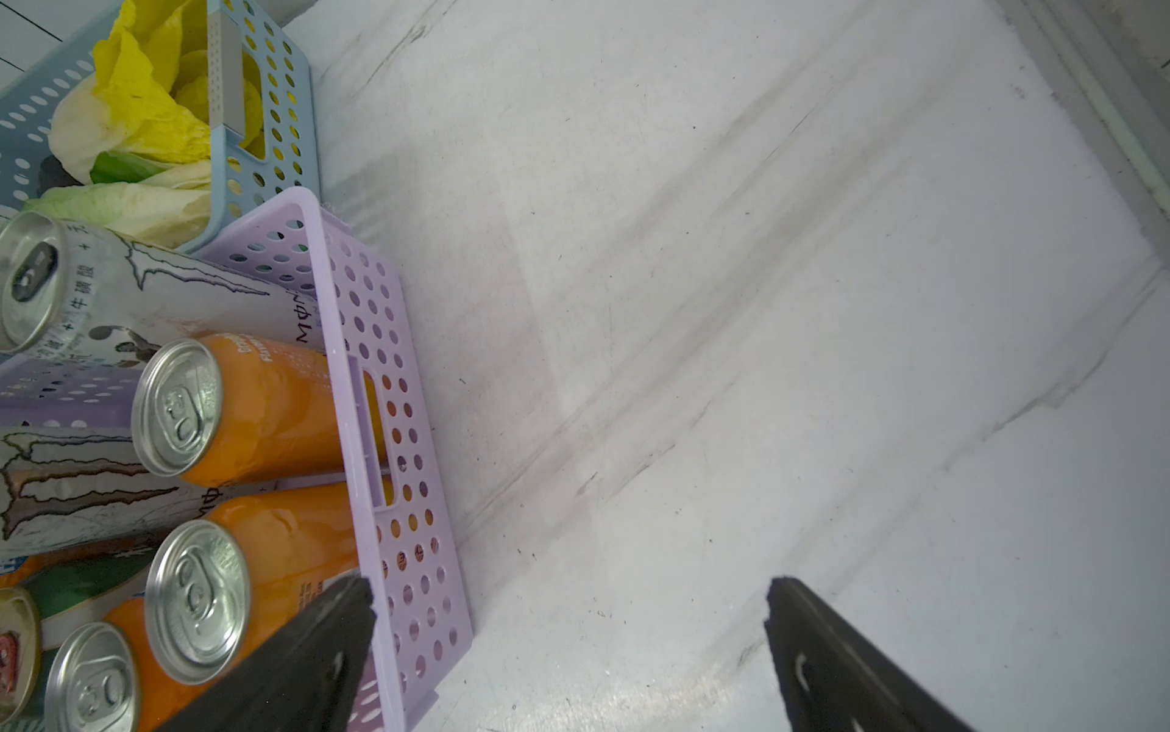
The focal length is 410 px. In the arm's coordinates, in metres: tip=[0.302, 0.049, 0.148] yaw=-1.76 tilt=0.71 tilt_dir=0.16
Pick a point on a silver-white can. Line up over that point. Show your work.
Silver-white can: at (99, 296)
Where the gripper would land: (643, 517)
Gap right in the picture: about -0.197 m
Gap up in the picture: about 0.087 m
Picture right, in the arm's axes = (cos(yaw), sin(yaw)) = (cos(-1.76), sin(-1.76)) = (-0.188, -0.982)
Picture up, in the arm's axes = (-sin(yaw), cos(yaw)) = (0.982, -0.188)
Move = gap right * picture right + gap up * picture up = -0.197 * (-0.188, -0.982) + 0.087 * (0.982, -0.188) = (0.122, 0.177) m
Goal = tip + move = (0.302, 0.049) + (0.122, 0.177) = (0.424, 0.226) m
Distance to move = sqrt(0.122^2 + 0.177^2) = 0.215 m
Lined up before moving (within 0.02 m)? 0.215 >= 0.02, so no
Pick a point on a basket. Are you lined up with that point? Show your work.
Basket: at (245, 179)
Where the gripper would land: (643, 517)
Gap right in the picture: about -0.224 m
Gap up in the picture: about 0.181 m
Picture right, in the arm's axes = (cos(yaw), sin(yaw)) = (cos(-1.76), sin(-1.76)) = (-0.188, -0.982)
Picture up, in the arm's axes = (-sin(yaw), cos(yaw)) = (0.982, -0.188)
Move = gap right * picture right + gap up * picture up = -0.224 * (-0.188, -0.982) + 0.181 * (0.982, -0.188) = (0.220, 0.186) m
Goal = tip + move = (0.302, 0.049) + (0.220, 0.186) = (0.522, 0.235) m
Distance to move = sqrt(0.220^2 + 0.186^2) = 0.288 m
Lined up (within 0.02 m)? 0.288 >= 0.02, so no
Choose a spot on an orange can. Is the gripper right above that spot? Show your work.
Orange can: at (233, 418)
Where the gripper would land: (643, 517)
Gap right in the picture: about -0.152 m
Gap up in the picture: about 0.043 m
Picture right, in the arm's axes = (cos(yaw), sin(yaw)) = (cos(-1.76), sin(-1.76)) = (-0.188, -0.982)
Picture up, in the arm's axes = (-sin(yaw), cos(yaw)) = (0.982, -0.188)
Move = gap right * picture right + gap up * picture up = -0.152 * (-0.188, -0.982) + 0.043 * (0.982, -0.188) = (0.071, 0.141) m
Goal = tip + move = (0.302, 0.049) + (0.071, 0.141) = (0.373, 0.190) m
Distance to move = sqrt(0.071^2 + 0.141^2) = 0.158 m
Lined up (within 0.02 m)? 0.158 >= 0.02, so no
